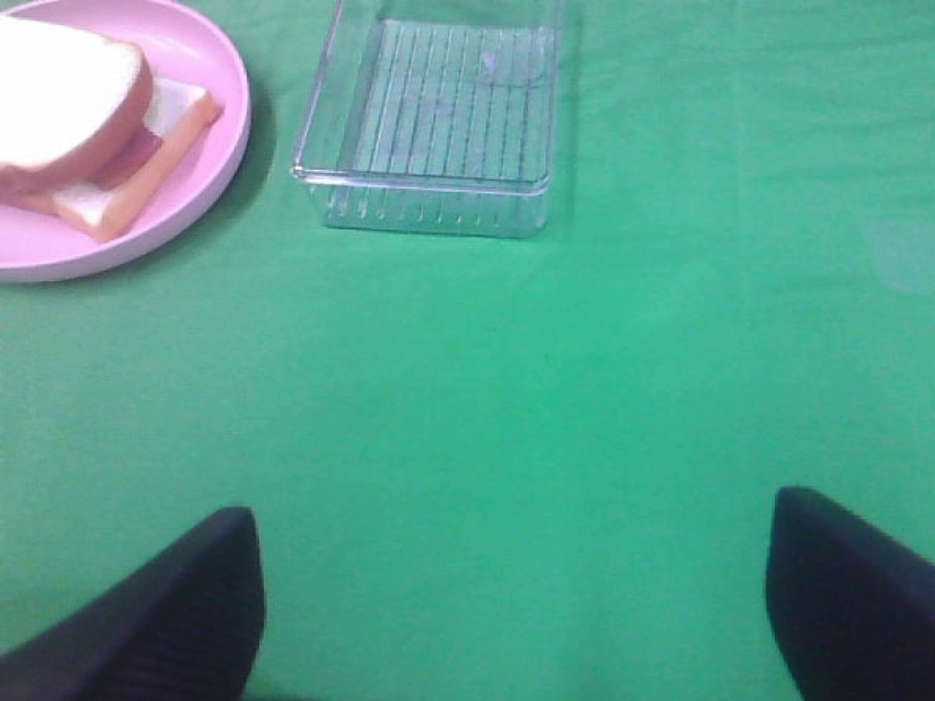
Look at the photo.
- teleop check: sideways distance from claw to the sandwich @ x=71, y=118, in cm?
- Left: 21.2 centimeters.
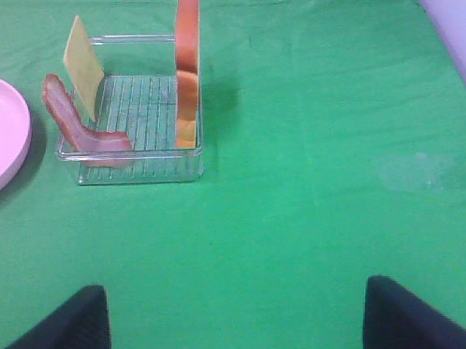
- teleop check: sideways distance from claw to the bread slice @ x=186, y=68, in cm?
- Left: 3.2 centimeters.
